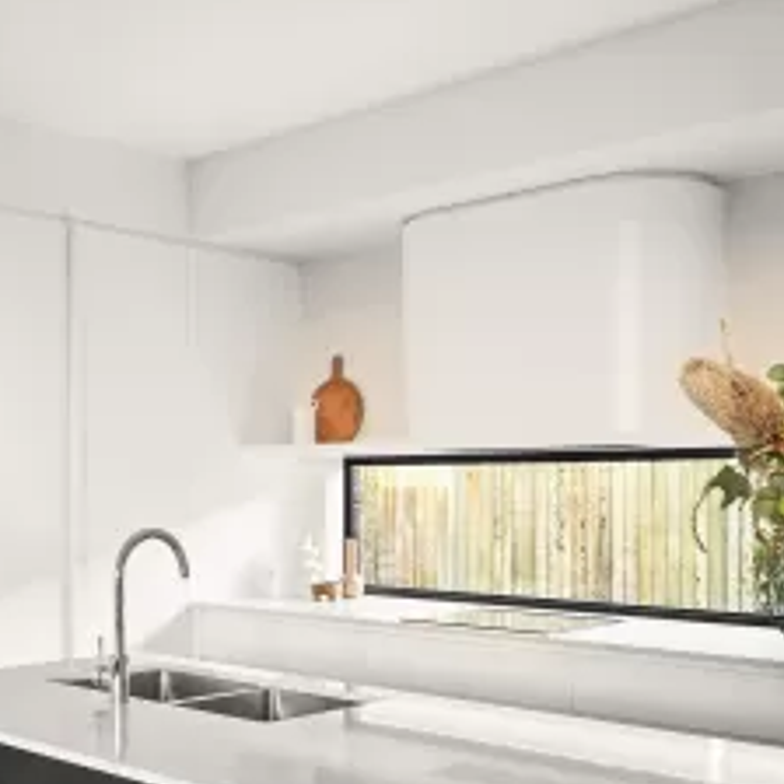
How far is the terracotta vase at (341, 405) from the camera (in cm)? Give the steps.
Opposite edges: (335, 355), (340, 444)
True span: about 37.2 cm
Apparent span = sqrt((340 - 335)^2 + (444 - 355)^2) = 89 px
Focal length: about 1290 px
Distance from the camera = focal length * true span / apparent span = 1290 * 37.2 / 89 = 539.2 cm
